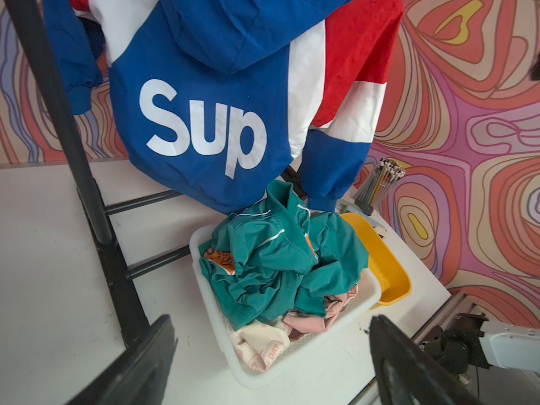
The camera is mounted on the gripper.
How far would I have to move to get from the surface at <270, 134> to the pencil cup at pixel <381, 182> in a straight line? (in millimeters)
488

how far past the surface at <270, 134> is the pencil cup at pixel <381, 182>, depth-wise
(in millimeters)
338

How far back from the lens is the surface at <71, 65>? (in millimeters)
324

Determine whether the surface at <95, 290> is positioned farther from the camera than the surface at <531, 48>. (yes/no)
No

Does the surface at <529, 18> appear deeper in the image than the surface at <96, 212>? (yes/no)
Yes

